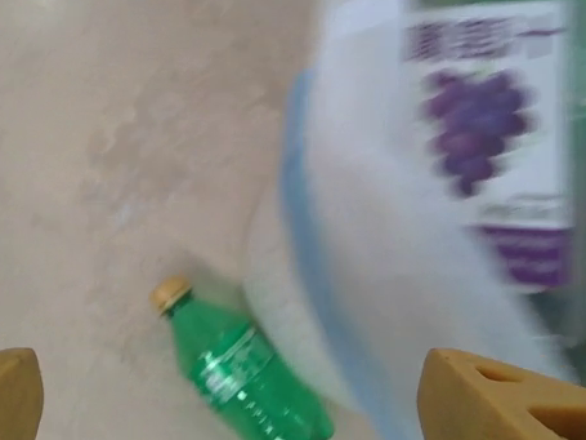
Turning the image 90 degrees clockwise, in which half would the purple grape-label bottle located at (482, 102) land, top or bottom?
bottom
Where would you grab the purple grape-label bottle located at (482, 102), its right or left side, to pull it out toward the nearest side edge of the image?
right
